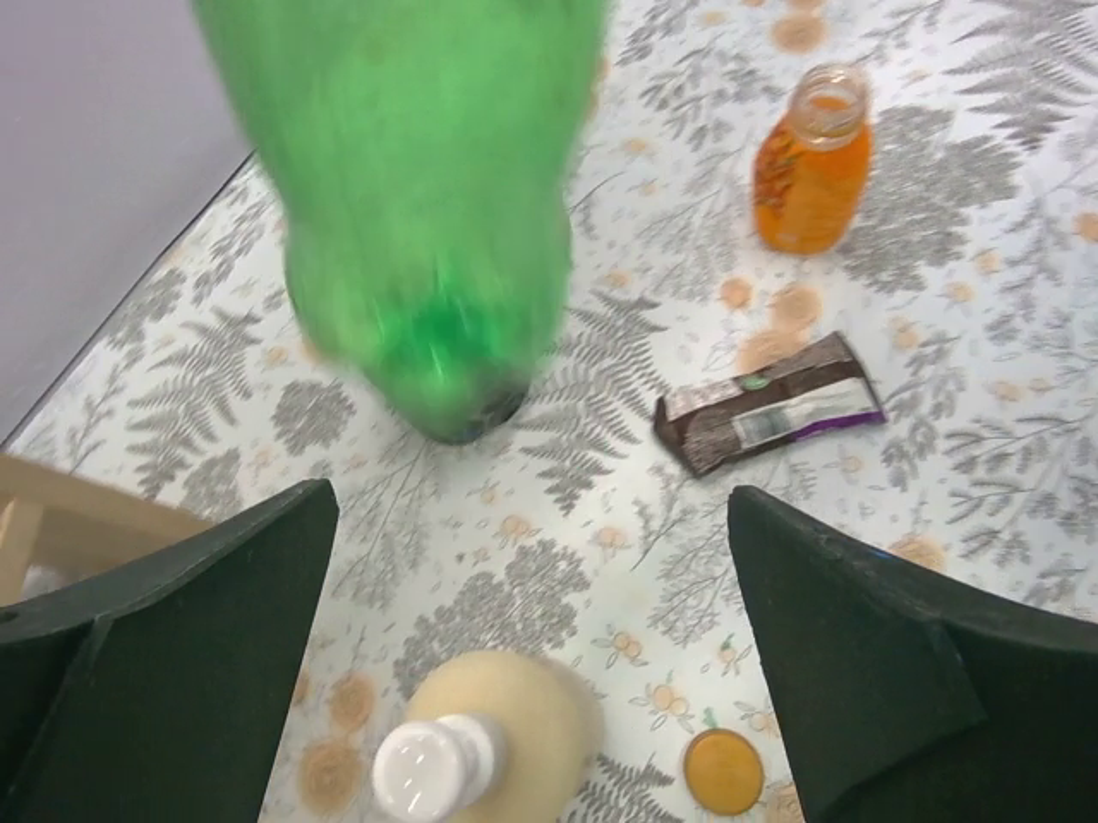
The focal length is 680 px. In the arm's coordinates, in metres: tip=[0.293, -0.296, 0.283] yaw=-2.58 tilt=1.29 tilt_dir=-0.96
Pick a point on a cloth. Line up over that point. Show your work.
Cloth: pixel (592, 489)
Going straight down, the gripper lands at: (613, 626)
Error right in the picture: about -0.009 m
Error up in the picture: about 0.081 m
Picture right, in the arm's axes = (cos(yaw), sin(yaw)) = (cos(-2.58), sin(-2.58)) = (-0.846, -0.533)
Picture up, in the arm's axes = (-sin(yaw), cos(yaw)) = (0.533, -0.846)
Move = error right * picture right + error up * picture up = -0.009 * (-0.846, -0.533) + 0.081 * (0.533, -0.846) = (0.051, -0.064) m
Target = tip + move = (0.293, -0.296) + (0.051, -0.064) = (0.344, -0.360) m
Distance to move = sqrt(0.051^2 + (-0.064)^2) = 0.082 m
Lined up before the move (within 0.02 m)? 0.082 >= 0.02, so no
